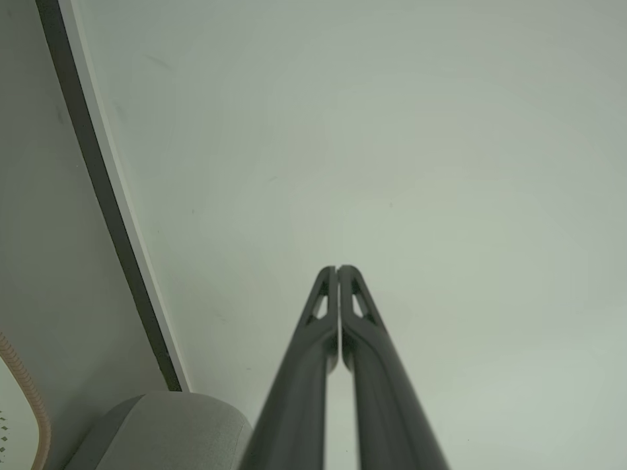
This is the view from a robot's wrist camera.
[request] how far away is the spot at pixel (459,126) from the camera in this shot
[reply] 57.6 centimetres.
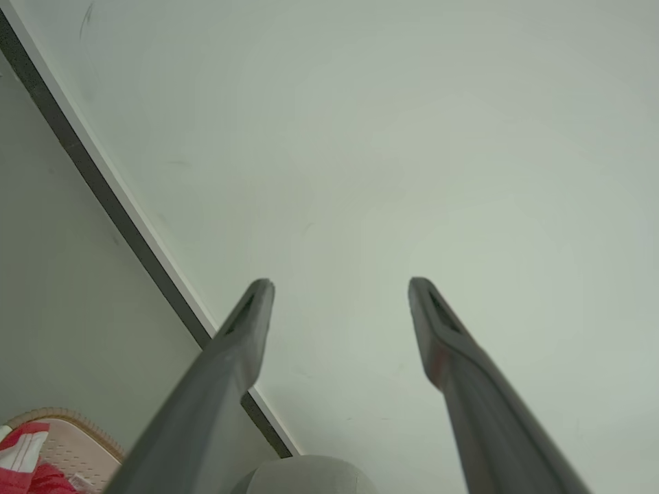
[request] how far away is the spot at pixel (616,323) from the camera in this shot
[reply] 71.7 centimetres.
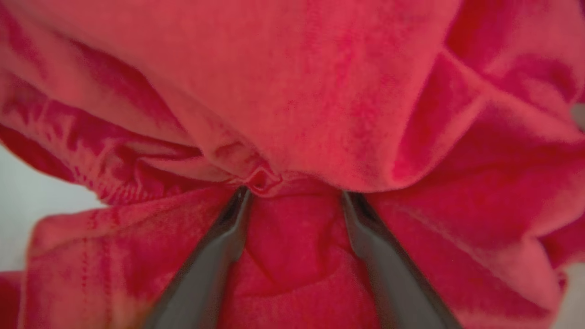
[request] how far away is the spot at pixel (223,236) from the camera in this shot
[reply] 7.5 centimetres.
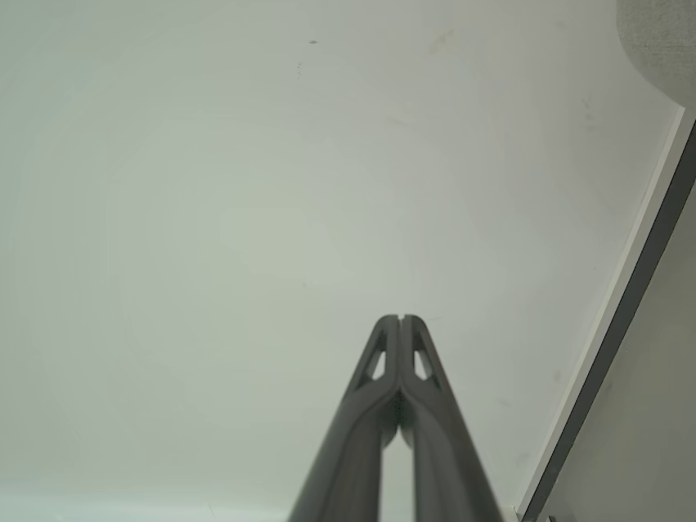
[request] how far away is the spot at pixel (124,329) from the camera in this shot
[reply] 75.8 centimetres.
